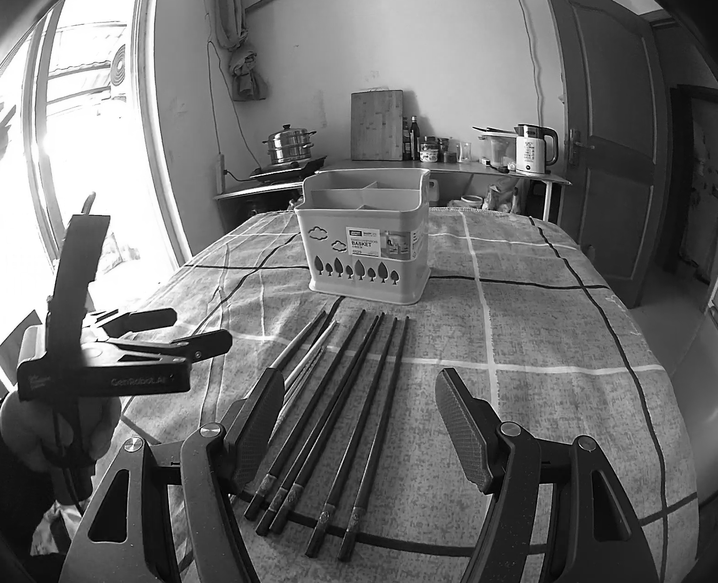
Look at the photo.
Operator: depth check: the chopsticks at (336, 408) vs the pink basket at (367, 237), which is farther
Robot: The pink basket
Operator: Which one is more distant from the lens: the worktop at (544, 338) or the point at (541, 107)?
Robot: The point at (541, 107)
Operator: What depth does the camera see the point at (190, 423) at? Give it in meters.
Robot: 0.192m
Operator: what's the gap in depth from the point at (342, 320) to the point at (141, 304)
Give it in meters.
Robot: 0.081m
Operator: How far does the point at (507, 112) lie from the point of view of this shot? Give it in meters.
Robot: 1.199m
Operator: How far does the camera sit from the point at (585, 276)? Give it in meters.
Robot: 0.317m
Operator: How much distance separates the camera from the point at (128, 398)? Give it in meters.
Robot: 0.208m
